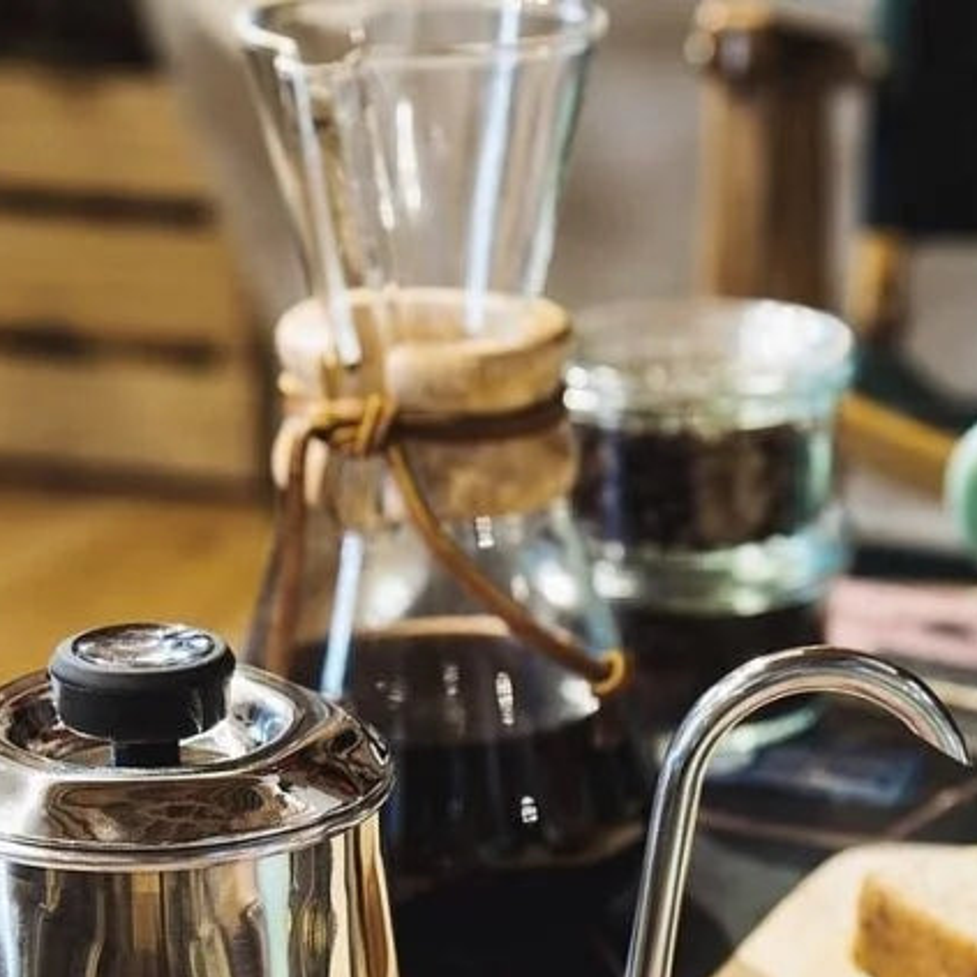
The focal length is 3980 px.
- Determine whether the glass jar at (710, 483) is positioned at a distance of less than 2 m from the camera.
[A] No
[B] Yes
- B
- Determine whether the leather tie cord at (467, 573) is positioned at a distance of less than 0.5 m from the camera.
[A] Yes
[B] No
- B
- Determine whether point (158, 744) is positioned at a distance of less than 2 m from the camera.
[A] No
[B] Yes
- B
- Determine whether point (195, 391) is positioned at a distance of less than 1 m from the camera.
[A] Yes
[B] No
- B
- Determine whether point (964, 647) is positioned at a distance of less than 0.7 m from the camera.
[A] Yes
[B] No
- B
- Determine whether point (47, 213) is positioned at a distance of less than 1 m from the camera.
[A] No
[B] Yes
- A
